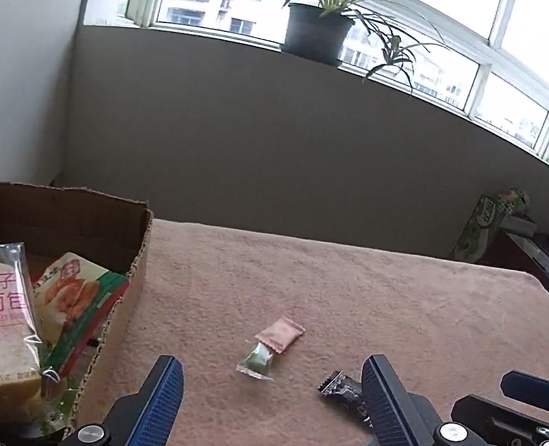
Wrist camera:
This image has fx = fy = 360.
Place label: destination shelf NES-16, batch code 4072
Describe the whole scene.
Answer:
A pinkish surface holds a pink, a green and a black small wrapped item, with an open cardboard box of packaged food on the left. Behind it is a plain grey wall beneath a row of windows, with a potted plant on the sill. Dark gripper fingers reach in from the bottom edge.
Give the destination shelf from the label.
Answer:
NES-16
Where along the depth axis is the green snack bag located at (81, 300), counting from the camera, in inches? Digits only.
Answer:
6.8
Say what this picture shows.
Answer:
Small wrapped items lie on a pinkish cloth-like surface next to an open cardboard box holding packaged food, with dark gripper fingers in the foreground.
